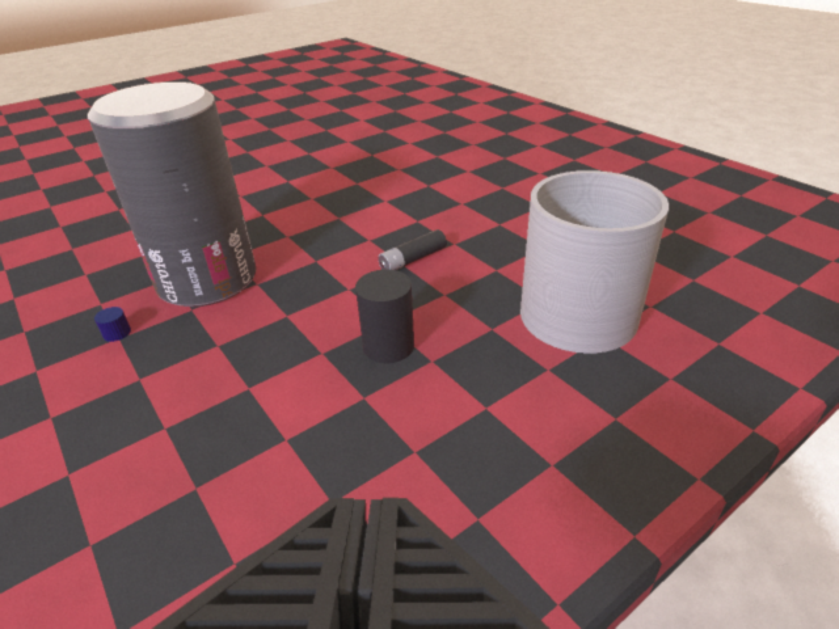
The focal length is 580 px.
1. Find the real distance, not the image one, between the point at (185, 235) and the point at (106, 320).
Approx. 6.8 cm
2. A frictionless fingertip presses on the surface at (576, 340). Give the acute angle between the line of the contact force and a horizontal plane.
Approx. 0 degrees
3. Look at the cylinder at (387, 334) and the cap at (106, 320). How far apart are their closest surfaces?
Approx. 14.4 cm
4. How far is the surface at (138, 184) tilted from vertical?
Approx. 0 degrees
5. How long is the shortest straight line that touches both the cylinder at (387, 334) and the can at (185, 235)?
Approx. 9.7 cm
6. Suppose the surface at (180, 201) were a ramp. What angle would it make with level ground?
Approx. 90 degrees
